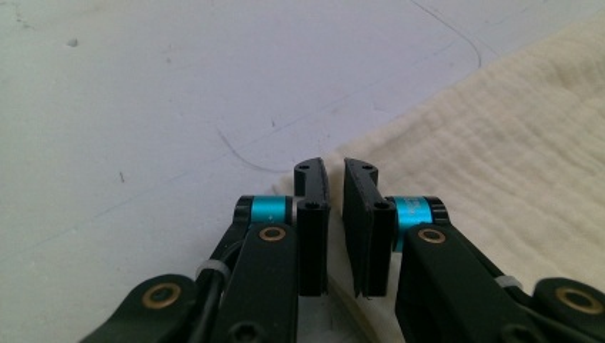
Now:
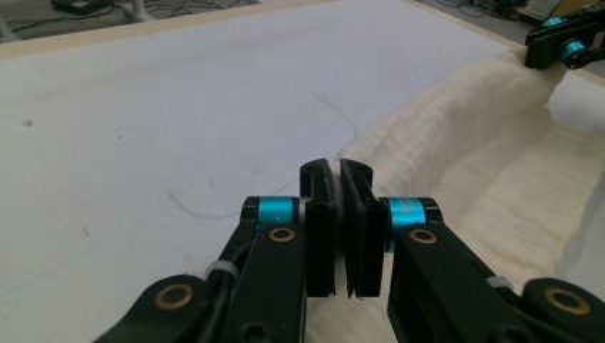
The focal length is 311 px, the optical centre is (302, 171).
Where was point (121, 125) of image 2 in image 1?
[172, 45]
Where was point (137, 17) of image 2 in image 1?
out of view
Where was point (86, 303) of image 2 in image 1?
[115, 270]
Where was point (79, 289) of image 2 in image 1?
[109, 250]
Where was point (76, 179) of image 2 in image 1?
[116, 111]
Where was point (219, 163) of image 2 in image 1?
[286, 98]
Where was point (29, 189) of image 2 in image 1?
[67, 121]
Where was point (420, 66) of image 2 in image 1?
out of view
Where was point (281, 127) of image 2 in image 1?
[372, 51]
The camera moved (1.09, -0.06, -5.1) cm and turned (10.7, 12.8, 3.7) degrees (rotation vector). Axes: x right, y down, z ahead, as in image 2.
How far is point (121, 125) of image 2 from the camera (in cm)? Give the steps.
Match in image 1: (172, 45)
Lens distortion: small
With the camera's turn undone = (172, 45) rotated by (-10.7, -12.8, -3.7) degrees = (84, 108)
Parallax in x = 84 - 121 = -37 px
Pixels from centre = 84 - 302 = -218 px
Depth = (focal length × move right - pixels from centre × move ahead) / parallax = (311 × 1.09 - (-218) × (-5.1)) / (-37) = (338.99 - 1111.8) / (-37) = -772.81 / (-37) = 20.9 cm
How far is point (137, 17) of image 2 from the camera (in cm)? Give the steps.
Match in image 1: out of view, so can't triangulate
Depth by eye ≈ 162.7 cm
